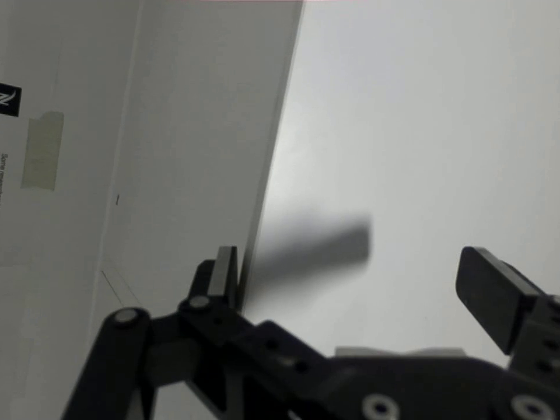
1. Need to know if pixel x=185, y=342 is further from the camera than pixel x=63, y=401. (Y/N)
N
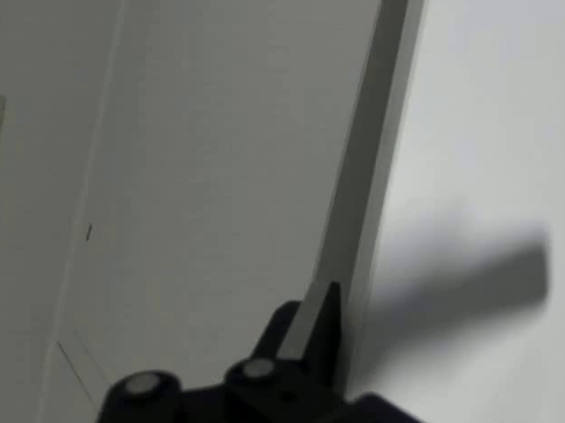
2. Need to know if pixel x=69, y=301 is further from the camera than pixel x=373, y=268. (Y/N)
Y
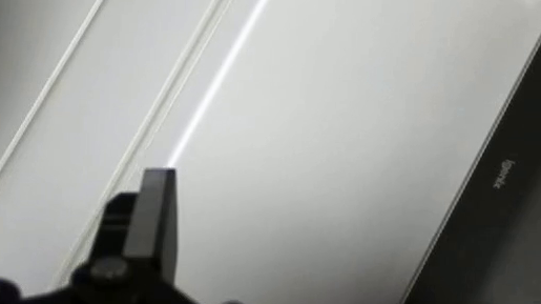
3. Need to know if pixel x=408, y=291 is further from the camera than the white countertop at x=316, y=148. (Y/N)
Y
